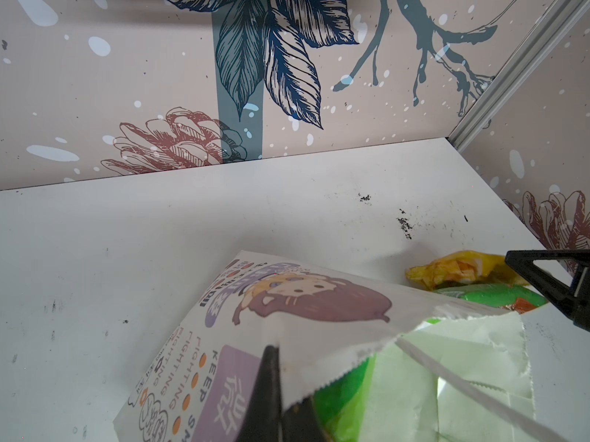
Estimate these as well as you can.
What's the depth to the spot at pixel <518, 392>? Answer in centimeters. 18.2 centimeters.
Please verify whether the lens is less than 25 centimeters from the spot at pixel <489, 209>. No.
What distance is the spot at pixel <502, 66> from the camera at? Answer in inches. 23.4 inches.
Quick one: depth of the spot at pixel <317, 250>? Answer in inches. 17.5 inches.
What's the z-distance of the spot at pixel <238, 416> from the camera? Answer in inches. 3.7 inches.
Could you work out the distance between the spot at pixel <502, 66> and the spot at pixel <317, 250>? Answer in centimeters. 59.4 centimeters.
